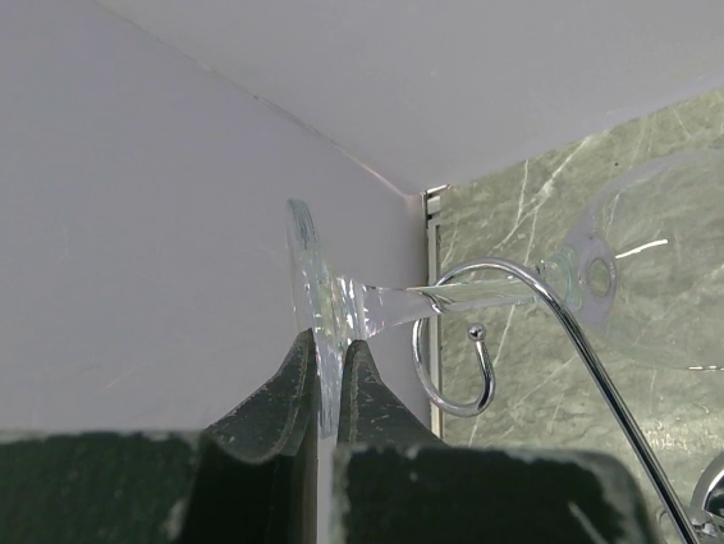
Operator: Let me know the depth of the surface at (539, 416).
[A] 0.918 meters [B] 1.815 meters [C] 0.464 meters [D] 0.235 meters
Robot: C
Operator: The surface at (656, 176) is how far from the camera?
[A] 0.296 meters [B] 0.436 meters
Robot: B
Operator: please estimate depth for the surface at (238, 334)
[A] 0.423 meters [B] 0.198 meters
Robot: A
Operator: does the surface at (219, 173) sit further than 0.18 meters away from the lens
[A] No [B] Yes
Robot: B
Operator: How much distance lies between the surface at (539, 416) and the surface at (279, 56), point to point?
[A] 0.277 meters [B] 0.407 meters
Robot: B
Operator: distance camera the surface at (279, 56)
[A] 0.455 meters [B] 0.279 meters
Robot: A
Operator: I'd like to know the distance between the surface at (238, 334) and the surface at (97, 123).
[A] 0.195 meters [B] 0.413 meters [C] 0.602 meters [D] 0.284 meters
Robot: A
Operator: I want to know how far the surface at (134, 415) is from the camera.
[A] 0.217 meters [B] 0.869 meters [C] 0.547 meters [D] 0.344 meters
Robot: D
